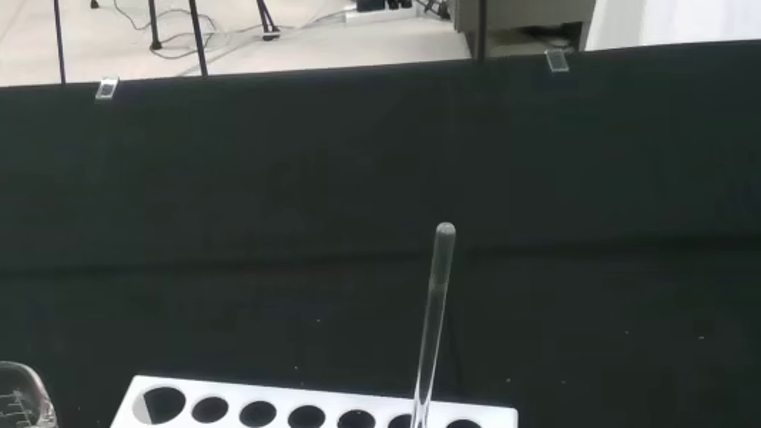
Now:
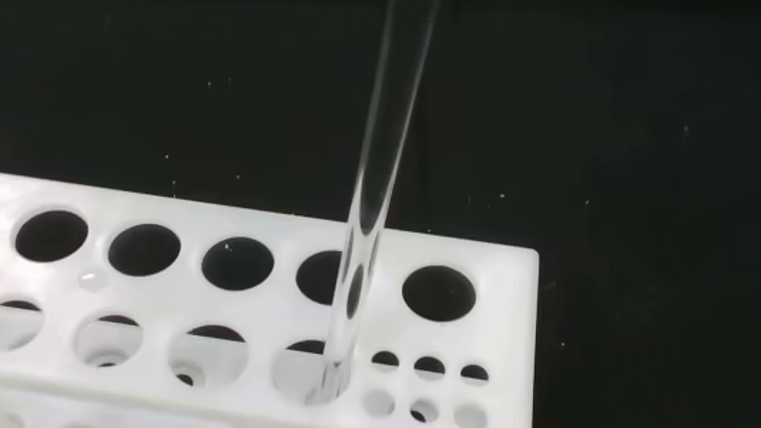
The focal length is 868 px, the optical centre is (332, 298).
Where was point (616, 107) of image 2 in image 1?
[579, 321]
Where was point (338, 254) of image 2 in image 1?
[409, 415]
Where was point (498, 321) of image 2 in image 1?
out of view
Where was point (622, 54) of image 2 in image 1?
[581, 286]
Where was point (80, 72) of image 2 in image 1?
[237, 318]
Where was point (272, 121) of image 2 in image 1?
[359, 341]
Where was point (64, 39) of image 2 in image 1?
[225, 297]
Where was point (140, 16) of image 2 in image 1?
[270, 280]
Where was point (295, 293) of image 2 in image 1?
out of view
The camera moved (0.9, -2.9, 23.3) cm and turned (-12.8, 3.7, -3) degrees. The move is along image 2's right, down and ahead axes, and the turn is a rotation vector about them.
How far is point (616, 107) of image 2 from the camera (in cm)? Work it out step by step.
Same point in image 1: (579, 321)
Lens distortion: small
Without the rotation = (579, 321) rotated by (12.8, -3.7, 3) degrees = (527, 138)
Shift in x = 527 - 616 = -89 px
Pixels from centre = 527 - 332 = 195 px
Depth = (focal length × move right - pixels from centre × move ahead) / shift = (868 × 0.9 - 195 × 23.3) / (-89) = (781.2 - 4543.5) / (-89) = -3762.3 / (-89) = 42.3 cm
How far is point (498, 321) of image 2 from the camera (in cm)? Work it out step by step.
Same point in image 1: out of view, so can't triangulate
Estimated depth ≈ 24.5 cm
